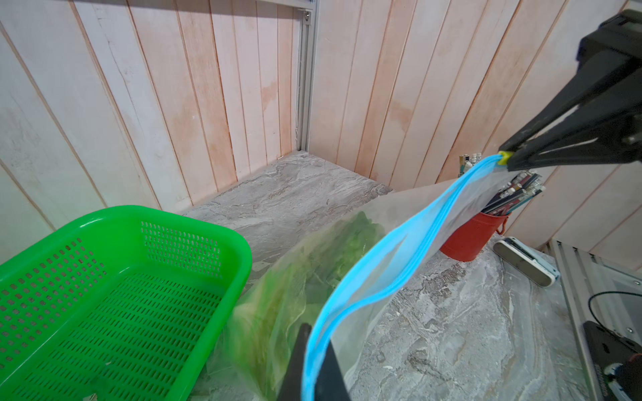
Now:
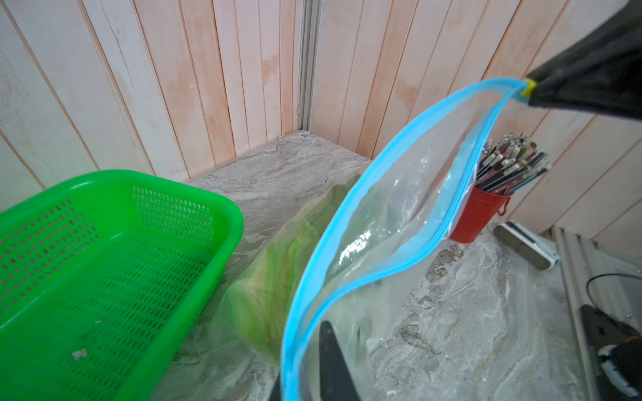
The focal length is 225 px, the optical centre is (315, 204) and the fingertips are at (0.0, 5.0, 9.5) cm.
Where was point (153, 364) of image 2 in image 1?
out of view
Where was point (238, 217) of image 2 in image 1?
[246, 250]
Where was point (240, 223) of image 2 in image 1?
[248, 256]
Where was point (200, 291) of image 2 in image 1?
[214, 328]
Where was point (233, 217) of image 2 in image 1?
[241, 250]
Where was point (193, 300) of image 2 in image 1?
[208, 338]
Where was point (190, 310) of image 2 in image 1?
[206, 349]
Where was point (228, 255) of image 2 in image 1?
[239, 290]
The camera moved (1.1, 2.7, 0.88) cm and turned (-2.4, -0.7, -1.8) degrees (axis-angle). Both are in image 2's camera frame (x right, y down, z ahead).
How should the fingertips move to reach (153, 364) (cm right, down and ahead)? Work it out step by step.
Same point in image 1: out of view, so can't triangulate
Depth by eye ≈ 18.5 cm
Right of the camera ≈ -13.3 cm
Down from the camera ≈ 12.4 cm
Offset = (right, down, depth) − fingertips = (-13.3, 12.4, 18.5) − (0.0, 5.0, 9.5) = (-13.3, 7.4, 9.0) cm
Is that point where the fingertips would close? no
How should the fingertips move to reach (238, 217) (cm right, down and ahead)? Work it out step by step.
Same point in image 1: (246, 250)
Lens distortion: small, but non-square pixels can throw off triangulation
Depth by eye ≈ 30.0 cm
Right of the camera = (x − centre x) × depth / focal length = (238 − 315) × 30.0 / 225 = -10.3 cm
Down from the camera = (y − centre y) × depth / focal length = (217 − 204) × 30.0 / 225 = 1.7 cm
Offset = (right, down, depth) − fingertips = (-10.3, 1.7, 30.0) − (0.0, 5.0, 9.5) = (-10.3, -3.3, 20.5) cm
Is that point where the fingertips would close? no
